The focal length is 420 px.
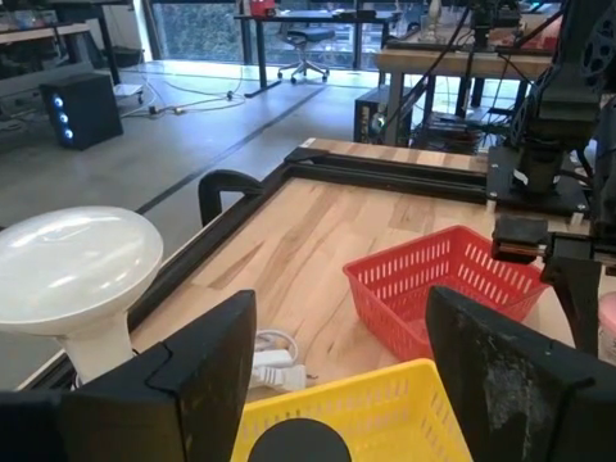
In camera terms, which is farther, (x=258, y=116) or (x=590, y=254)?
(x=258, y=116)

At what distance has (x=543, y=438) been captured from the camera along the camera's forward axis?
0.062 m

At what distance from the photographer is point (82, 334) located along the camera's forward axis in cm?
21.0

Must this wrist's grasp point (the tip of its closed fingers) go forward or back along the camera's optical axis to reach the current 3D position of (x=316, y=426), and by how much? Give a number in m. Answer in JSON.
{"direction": "forward", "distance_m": 0.078}

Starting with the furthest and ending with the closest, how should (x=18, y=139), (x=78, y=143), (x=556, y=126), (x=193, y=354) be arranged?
(x=18, y=139) > (x=78, y=143) > (x=556, y=126) > (x=193, y=354)

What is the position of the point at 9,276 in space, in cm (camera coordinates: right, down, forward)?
(-13.7, 2.1, 18.9)

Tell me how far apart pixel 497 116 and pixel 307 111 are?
1.897 metres

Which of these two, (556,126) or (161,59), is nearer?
(556,126)

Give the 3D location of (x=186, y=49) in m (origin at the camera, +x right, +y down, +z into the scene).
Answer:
(-1.446, -2.162, 4.944)

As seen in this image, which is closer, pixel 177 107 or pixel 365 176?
pixel 365 176

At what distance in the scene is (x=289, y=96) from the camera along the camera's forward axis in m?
4.507

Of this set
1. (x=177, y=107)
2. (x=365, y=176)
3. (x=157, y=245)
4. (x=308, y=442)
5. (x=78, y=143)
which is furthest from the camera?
(x=177, y=107)

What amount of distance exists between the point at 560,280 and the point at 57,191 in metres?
2.978

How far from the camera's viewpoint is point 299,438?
0.600 feet

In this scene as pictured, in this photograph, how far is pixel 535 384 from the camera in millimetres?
63

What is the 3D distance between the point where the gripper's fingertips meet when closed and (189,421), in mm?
56

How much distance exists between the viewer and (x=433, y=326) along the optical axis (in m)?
0.102

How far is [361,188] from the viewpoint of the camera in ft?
2.138

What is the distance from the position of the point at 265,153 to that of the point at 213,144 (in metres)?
0.479

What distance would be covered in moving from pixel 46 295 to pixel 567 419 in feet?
0.652

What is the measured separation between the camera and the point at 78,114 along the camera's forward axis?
10.517ft

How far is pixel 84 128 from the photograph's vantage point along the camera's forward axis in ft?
10.703

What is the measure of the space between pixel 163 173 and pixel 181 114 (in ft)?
4.556

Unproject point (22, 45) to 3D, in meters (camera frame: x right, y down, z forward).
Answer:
(-2.307, -1.498, 3.333)

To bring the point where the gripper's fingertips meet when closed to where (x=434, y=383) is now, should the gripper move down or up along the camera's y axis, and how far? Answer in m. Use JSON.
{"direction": "down", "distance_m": 0.081}

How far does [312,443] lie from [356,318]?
0.224 metres

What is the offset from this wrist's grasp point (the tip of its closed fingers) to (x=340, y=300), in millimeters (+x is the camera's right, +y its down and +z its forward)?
(23, 51, 314)
